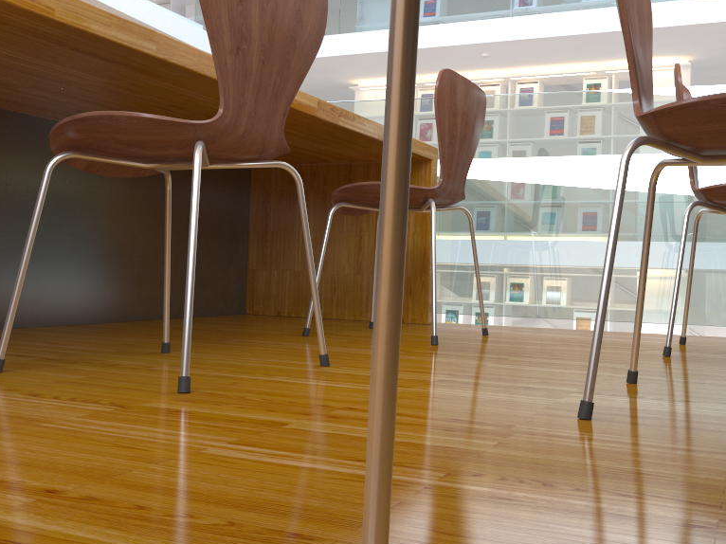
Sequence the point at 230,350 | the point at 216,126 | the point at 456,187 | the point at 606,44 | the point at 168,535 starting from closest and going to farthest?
the point at 168,535 → the point at 216,126 → the point at 230,350 → the point at 456,187 → the point at 606,44

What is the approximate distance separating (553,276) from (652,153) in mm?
515

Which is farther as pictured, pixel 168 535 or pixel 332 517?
pixel 332 517

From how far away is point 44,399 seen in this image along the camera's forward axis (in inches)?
42.9

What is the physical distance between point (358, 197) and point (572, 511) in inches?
64.7

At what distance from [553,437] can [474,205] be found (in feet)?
6.69

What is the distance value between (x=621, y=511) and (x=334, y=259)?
238 centimetres

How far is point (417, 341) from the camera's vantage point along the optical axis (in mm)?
2138

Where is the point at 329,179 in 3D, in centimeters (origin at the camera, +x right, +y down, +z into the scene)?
(-12, -33, 300)

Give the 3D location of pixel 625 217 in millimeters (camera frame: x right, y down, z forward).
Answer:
(859, -179, 2727)

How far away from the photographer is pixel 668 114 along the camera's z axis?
1042 mm

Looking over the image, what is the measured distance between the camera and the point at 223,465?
75 centimetres

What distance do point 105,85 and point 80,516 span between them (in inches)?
54.7

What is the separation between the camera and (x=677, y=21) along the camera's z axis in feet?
23.0

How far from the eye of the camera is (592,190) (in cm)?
276

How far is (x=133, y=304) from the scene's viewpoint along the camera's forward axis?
2.59 m

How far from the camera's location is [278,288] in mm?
3088

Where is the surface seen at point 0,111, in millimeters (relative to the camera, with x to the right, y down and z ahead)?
(-910, -404, 2120)

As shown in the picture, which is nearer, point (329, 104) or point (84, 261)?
point (329, 104)

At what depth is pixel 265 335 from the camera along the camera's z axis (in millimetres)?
2185

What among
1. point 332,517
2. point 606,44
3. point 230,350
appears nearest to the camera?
point 332,517

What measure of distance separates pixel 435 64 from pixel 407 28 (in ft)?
28.2

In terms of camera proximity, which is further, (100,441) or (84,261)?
(84,261)
